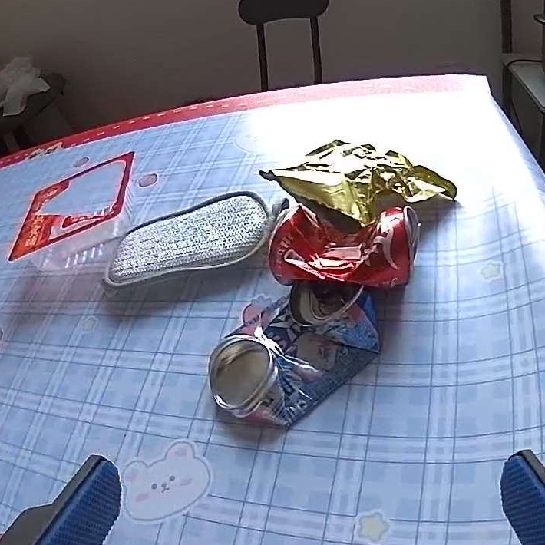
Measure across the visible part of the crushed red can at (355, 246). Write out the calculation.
Physical span ≈ 9.7 cm
Opposite edges: (269, 246), (416, 247)
Apparent span = √((416 - 269)² + (247 - 246)²) = 147 px
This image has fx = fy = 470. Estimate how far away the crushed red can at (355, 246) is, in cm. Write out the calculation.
Distance = focal length · physical span / apparent span = 470 · 9.7 / 147 = 31.0 cm
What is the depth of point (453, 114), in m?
0.47
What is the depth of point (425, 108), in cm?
48.9
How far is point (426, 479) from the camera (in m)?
0.25
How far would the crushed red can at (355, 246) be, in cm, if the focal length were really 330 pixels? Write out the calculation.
Distance = focal length · physical span / apparent span = 330 · 9.7 / 147 = 21.8 cm
